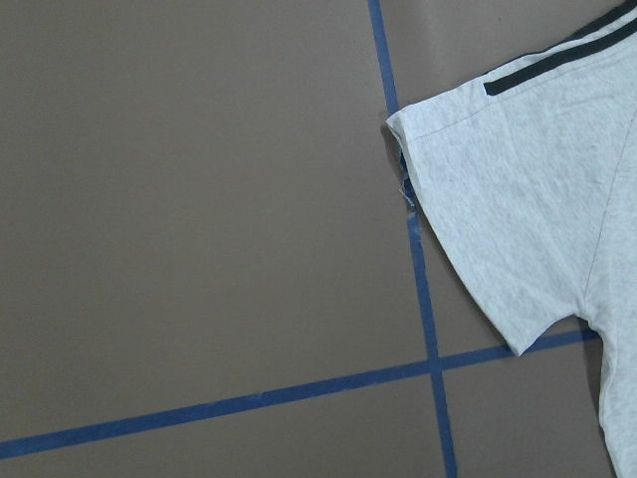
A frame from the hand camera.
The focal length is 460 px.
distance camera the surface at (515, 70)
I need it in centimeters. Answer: 41 cm
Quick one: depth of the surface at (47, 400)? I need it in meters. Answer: 0.29 m
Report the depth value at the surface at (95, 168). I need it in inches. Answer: 12 in
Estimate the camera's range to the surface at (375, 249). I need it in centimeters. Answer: 36 cm
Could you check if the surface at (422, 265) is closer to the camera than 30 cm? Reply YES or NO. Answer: NO
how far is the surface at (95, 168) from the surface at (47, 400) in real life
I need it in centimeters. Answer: 15 cm
